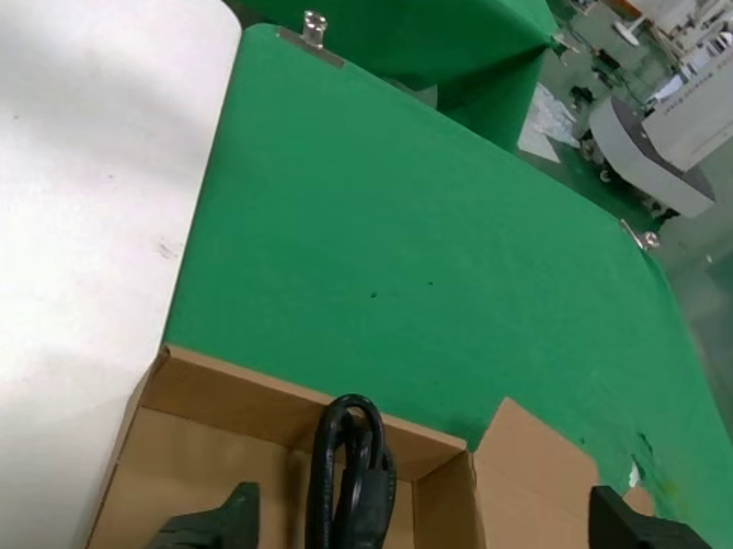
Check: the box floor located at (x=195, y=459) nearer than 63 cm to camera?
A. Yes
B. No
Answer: A.
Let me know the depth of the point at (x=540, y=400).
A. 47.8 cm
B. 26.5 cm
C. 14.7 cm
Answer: A.
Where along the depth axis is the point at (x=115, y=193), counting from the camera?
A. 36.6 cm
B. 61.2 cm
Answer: A.
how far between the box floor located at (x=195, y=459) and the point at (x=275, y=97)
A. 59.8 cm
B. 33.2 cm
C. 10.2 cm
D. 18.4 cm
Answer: B.
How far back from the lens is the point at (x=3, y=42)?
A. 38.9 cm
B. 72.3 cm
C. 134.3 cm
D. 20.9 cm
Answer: A.
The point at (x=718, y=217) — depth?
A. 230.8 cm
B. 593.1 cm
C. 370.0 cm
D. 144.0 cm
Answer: C.
